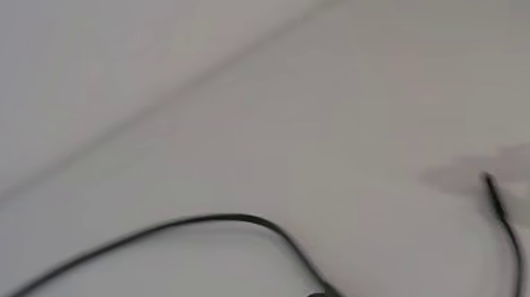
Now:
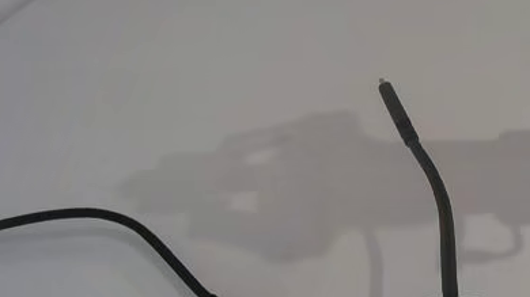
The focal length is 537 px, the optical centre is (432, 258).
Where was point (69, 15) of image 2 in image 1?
[242, 76]
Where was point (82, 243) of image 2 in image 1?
[234, 238]
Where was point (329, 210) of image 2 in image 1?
[429, 228]
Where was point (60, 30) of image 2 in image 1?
[234, 87]
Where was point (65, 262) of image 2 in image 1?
[220, 251]
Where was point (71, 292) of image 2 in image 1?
[222, 272]
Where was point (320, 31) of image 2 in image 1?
[435, 92]
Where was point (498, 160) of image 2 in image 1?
out of view
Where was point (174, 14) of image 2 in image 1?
[320, 76]
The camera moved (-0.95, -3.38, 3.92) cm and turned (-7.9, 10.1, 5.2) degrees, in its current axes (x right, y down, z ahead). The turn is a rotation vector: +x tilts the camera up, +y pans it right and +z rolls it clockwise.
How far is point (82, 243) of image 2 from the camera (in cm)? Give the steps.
Same point in image 1: (234, 238)
Lens distortion: small
Without the rotation = (234, 238) rotated by (7.9, -10.1, -5.2) degrees = (109, 182)
Shift in y = 182 − 243 = -61 px
Pixels from centre = 182 − 258 = -76 px
Depth = (focal length × move down − pixels from centre × move ahead) ÷ shift = (537 × (-3.38) − (-76) × 3.92) ÷ (-61) = (-1815.06 − (-297.92)) ÷ (-61) = -1517.14 ÷ (-61) = 24.9 cm
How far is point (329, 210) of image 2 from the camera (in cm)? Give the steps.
Same point in image 1: (429, 228)
Lens distortion: small
Without the rotation = (429, 228) rotated by (7.9, -10.1, -5.2) degrees = (326, 156)
Shift in y = 156 − 210 = -54 px
Pixels from centre = 156 − 258 = -102 px
Depth = (focal length × move down − pixels from centre × move ahead) ÷ shift = (537 × (-3.38) − (-102) × 3.92) ÷ (-54) = (-1815.06 − (-399.84)) ÷ (-54) = -1415.22 ÷ (-54) = 26.2 cm
